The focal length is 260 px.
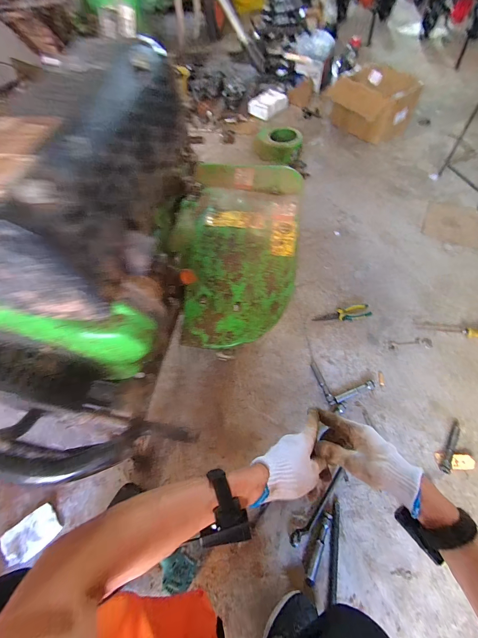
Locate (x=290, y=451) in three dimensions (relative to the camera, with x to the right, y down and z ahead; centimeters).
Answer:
(8.0, 20.6, 41.0)

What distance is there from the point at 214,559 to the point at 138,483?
26.2cm

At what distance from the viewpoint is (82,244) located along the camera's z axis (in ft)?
0.556

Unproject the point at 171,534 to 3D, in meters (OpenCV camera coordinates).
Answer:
(-0.078, 0.250, 0.305)

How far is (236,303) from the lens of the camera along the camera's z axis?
0.524 metres

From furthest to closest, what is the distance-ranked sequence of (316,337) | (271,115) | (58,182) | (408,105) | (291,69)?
(291,69) → (271,115) → (408,105) → (316,337) → (58,182)

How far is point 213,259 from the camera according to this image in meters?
0.540

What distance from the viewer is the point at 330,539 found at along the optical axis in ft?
2.108

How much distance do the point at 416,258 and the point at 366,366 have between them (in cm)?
59.2

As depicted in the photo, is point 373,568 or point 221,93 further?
point 221,93

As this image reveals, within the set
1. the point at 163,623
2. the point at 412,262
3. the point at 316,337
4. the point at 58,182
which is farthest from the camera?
the point at 412,262

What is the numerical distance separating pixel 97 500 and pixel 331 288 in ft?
3.324

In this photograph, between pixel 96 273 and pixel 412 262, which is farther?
pixel 412 262

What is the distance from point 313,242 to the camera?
1173 millimetres

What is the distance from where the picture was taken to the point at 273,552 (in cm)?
63.3

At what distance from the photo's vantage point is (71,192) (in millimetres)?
160

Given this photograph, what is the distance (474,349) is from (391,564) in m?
0.732

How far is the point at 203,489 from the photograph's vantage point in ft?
1.137

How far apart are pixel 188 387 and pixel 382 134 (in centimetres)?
176.7

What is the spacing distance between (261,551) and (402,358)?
705 millimetres

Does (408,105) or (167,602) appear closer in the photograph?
(167,602)

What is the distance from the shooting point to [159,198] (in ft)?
0.829

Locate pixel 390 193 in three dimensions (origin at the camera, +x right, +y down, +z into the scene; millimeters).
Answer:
(758, -626, 1315)
